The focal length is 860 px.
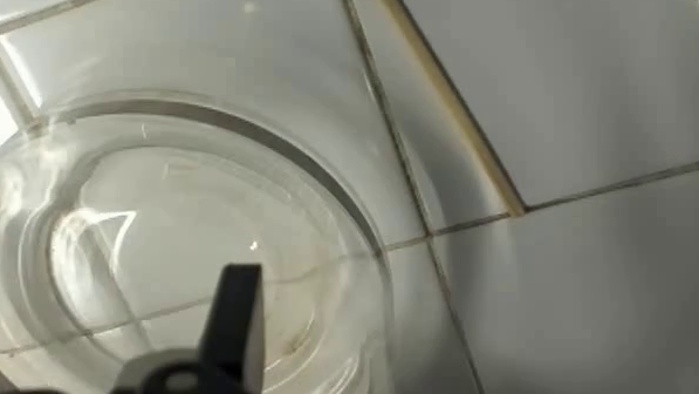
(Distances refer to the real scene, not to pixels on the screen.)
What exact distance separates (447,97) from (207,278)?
0.348 ft

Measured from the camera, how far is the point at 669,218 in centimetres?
28.1

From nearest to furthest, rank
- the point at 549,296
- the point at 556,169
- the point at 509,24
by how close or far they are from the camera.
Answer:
1. the point at 509,24
2. the point at 556,169
3. the point at 549,296

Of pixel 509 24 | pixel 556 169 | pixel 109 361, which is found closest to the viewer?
pixel 509 24

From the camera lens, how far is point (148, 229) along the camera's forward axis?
0.294 metres

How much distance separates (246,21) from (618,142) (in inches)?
4.77

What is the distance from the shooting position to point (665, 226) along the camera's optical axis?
0.928 ft

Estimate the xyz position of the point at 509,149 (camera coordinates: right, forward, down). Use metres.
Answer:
(0.051, 0.273, -0.015)

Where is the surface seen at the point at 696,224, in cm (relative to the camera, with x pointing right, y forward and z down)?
(11.3, 28.2, 0.9)

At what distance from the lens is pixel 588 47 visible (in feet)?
0.840

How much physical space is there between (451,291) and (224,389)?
192mm

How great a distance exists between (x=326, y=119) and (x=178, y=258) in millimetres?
75

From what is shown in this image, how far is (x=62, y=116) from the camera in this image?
0.906 ft

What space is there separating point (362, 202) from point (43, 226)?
110mm

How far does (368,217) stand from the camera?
11.31 inches

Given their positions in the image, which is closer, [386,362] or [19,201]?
[19,201]

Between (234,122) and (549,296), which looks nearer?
(234,122)

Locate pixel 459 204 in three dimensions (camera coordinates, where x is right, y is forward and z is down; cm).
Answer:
(3.6, 28.3, 0.2)

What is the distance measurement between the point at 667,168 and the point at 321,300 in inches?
4.83

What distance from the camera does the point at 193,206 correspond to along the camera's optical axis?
0.947ft

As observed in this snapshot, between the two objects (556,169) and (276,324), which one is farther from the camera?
(276,324)

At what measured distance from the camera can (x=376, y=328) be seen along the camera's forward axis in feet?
0.999

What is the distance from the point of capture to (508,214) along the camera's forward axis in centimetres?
28.4
